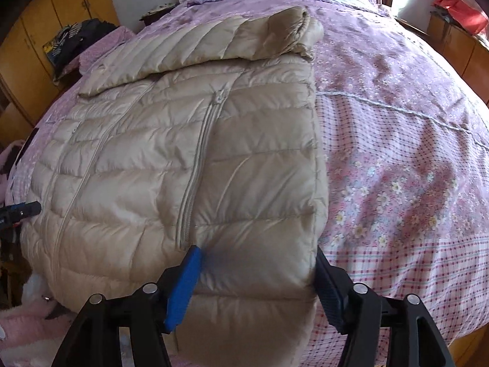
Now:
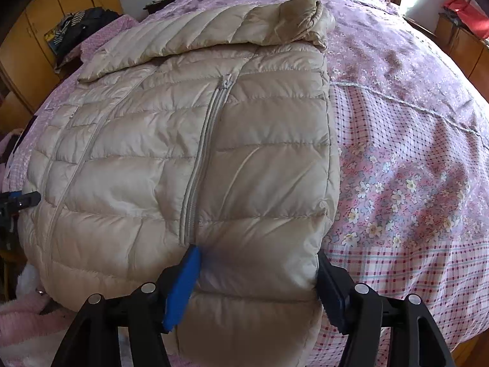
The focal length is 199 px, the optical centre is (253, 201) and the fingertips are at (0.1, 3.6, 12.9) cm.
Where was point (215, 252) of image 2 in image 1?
[212, 254]
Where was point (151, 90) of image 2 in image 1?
[150, 107]
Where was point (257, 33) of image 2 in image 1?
[247, 48]
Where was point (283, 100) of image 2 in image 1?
[271, 111]
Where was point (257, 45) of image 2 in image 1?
[247, 60]
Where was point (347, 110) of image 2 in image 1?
[333, 118]
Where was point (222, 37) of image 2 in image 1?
[215, 53]
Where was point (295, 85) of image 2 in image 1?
[282, 97]
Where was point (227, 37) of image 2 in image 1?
[219, 53]
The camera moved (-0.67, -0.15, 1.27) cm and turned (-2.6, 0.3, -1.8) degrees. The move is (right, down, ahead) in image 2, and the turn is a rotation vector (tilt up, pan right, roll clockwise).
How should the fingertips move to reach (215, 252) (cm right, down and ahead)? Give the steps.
Same point in image 1: (212, 254)
Lens distortion: small
Corrected for the turn = (212, 254) rotated by (2.6, -0.3, 1.8) degrees = (210, 243)
Shift in y = 243 - 252 = -9 px, too small to triangulate
Estimated depth ≈ 10.5 cm
Right of the camera = (x - centre x) × depth / focal length = (215 - 253) × 10.5 / 199 = -2.0 cm
Down from the camera = (y - centre y) × depth / focal length = (252 - 201) × 10.5 / 199 = 2.7 cm
Offset = (right, down, depth) - fingertips = (-2.0, 2.7, 10.5) - (0.1, 3.6, 12.9) = (-2.1, -0.9, -2.4) cm
Would the fingertips close on that exact spot? maybe
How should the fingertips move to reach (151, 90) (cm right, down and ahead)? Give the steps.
Same point in image 1: (150, 107)
Lens distortion: too large to triangulate
Estimated depth ≈ 17.0 cm
Right of the camera ≈ -11.0 cm
Down from the camera ≈ -12.1 cm
Offset = (right, down, depth) - fingertips = (-11.0, -12.1, 17.0) - (0.1, 3.6, 12.9) = (-11.1, -15.7, 4.1) cm
Would the fingertips close on that exact spot? no
